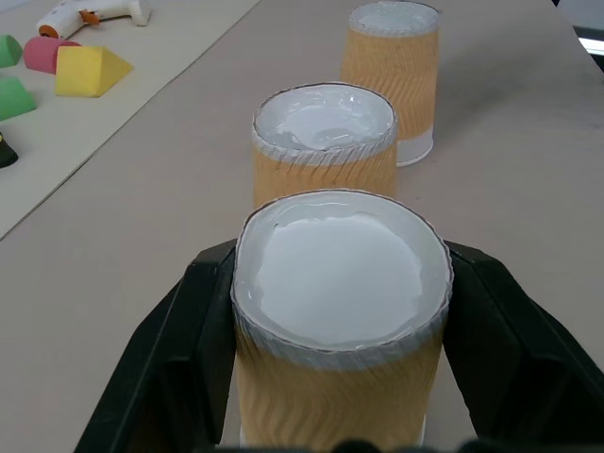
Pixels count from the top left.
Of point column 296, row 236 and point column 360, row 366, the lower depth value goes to point column 360, row 366.
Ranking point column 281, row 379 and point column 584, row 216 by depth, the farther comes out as point column 584, row 216.
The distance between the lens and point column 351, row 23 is 208 mm.
